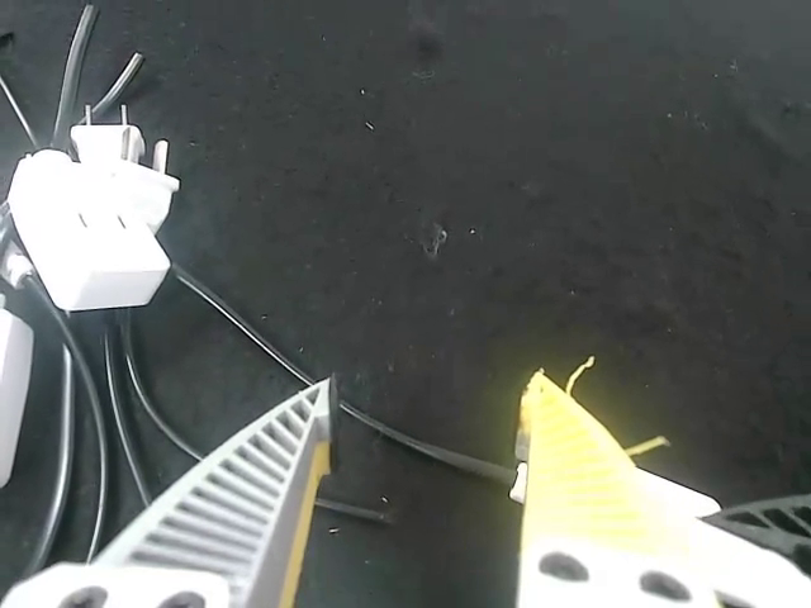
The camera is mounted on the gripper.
* **the white adapter block at (96, 256) span:** 0.057 m.
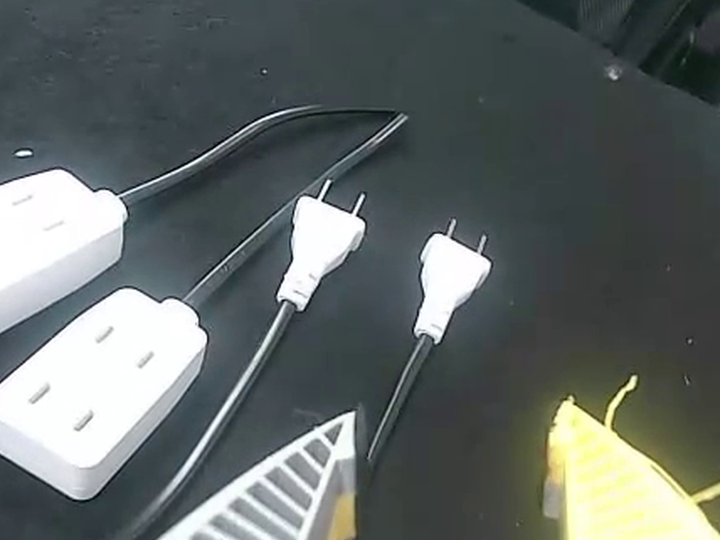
* **the white outlet block at (83, 402) span:** 0.056 m.
